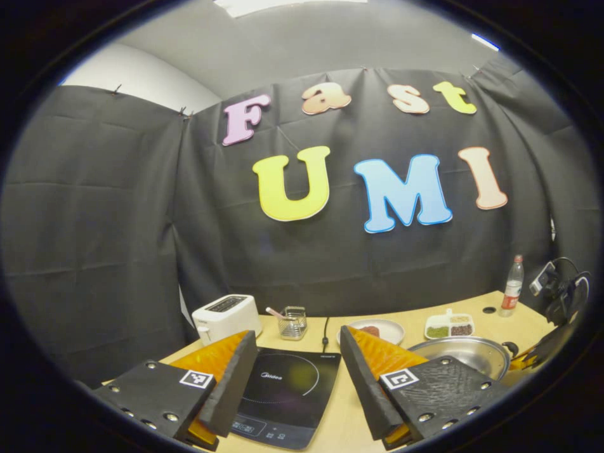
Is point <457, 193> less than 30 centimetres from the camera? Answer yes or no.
No.
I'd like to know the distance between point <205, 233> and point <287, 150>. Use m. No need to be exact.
Roughly 0.59 metres.
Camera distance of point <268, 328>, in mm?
Roughly 686 millimetres.
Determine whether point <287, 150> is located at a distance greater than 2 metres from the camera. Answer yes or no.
No.
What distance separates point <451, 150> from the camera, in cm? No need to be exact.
Roughly 67 centimetres.
